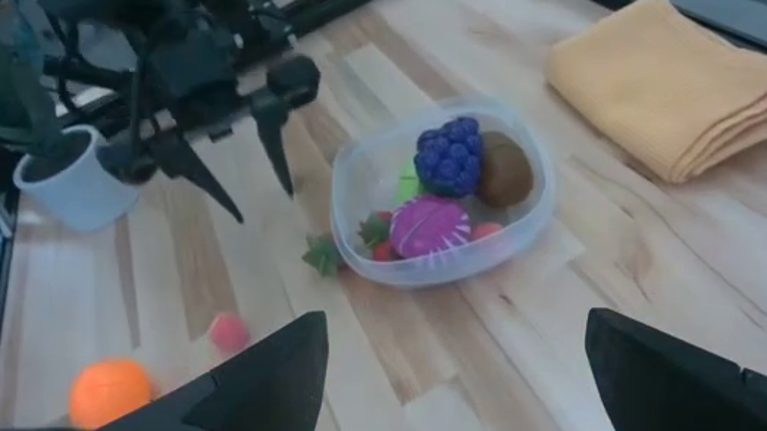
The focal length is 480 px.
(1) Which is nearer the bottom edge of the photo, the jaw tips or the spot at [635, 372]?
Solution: the spot at [635, 372]
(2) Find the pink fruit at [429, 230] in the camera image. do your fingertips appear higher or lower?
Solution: lower
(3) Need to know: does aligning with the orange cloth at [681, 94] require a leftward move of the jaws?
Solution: no
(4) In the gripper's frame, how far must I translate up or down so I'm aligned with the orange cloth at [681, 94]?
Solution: 0.035 metres up
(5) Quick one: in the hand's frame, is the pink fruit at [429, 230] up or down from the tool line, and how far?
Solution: 0.049 metres down
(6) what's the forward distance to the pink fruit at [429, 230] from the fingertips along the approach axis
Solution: roughly 0.215 metres
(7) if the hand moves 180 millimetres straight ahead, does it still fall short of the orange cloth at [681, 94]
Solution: yes
